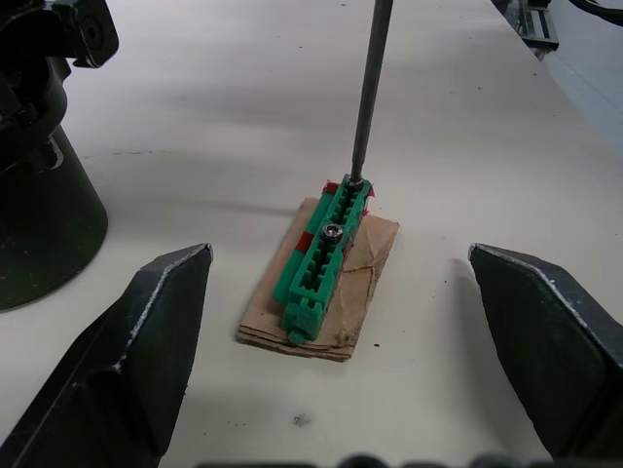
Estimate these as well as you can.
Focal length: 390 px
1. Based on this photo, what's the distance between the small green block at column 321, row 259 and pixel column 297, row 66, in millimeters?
127 millimeters
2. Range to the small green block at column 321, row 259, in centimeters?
9 centimeters
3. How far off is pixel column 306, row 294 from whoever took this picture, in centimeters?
8 centimeters
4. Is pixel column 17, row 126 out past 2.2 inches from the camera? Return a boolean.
true
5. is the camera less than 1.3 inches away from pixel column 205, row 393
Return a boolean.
false
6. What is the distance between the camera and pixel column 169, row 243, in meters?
0.11 meters
